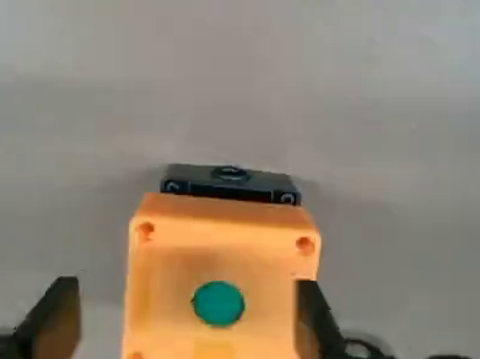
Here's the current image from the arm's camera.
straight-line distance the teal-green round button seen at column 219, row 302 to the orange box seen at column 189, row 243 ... 2.8 centimetres
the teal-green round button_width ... 2.1 centimetres
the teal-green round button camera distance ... 19.5 centimetres
